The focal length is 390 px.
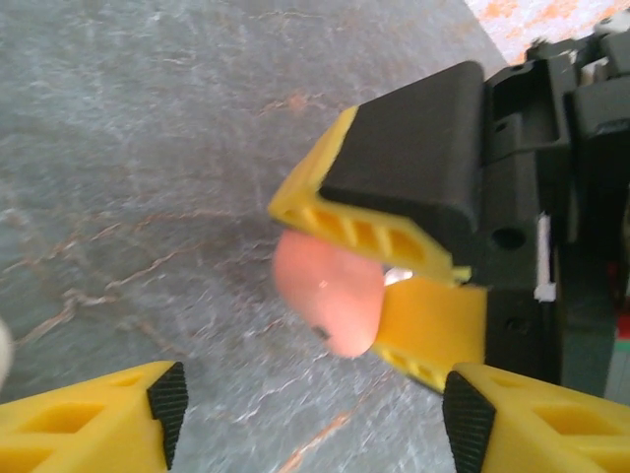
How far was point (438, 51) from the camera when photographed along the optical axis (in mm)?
419

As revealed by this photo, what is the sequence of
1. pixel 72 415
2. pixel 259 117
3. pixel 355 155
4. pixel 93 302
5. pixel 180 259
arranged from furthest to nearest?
pixel 259 117 > pixel 180 259 > pixel 93 302 > pixel 355 155 > pixel 72 415

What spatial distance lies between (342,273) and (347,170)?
0.125 feet

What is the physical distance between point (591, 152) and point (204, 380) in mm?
134

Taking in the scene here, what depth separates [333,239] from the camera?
10.8 cm

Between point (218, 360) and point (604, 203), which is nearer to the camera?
point (604, 203)

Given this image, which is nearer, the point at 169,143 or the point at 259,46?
the point at 169,143

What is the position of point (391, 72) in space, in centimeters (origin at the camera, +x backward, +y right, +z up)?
(-31.7, 6.7, 13.6)

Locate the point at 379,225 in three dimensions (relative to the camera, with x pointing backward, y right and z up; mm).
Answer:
(-89, 16, 3)

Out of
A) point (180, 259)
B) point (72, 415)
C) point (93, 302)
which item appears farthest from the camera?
point (180, 259)

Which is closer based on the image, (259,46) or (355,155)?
(355,155)

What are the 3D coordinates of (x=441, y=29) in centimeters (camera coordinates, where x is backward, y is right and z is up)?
(-44.4, 15.2, 24.1)

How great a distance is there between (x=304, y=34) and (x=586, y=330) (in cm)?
22.4

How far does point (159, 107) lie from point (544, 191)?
0.450ft

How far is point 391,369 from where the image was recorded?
0.739 ft

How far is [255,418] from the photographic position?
6.02 inches

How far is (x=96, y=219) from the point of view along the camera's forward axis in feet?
0.41

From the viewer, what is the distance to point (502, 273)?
0.255 ft

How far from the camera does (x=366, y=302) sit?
0.422 feet

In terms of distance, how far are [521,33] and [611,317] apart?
2.310ft

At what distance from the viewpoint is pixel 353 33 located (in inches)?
11.27

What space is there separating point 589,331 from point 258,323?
0.387ft

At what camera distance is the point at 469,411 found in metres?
0.08
